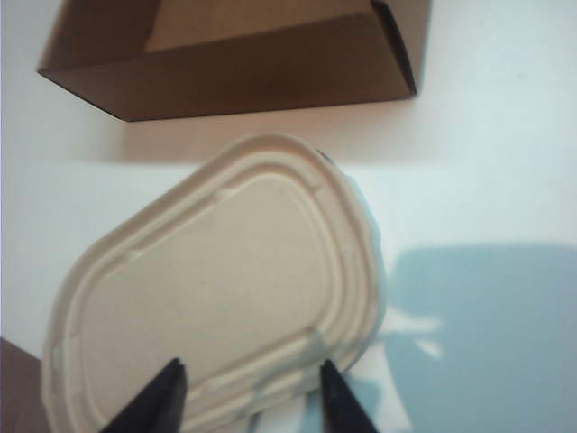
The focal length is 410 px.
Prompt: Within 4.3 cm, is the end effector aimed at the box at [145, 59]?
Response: no

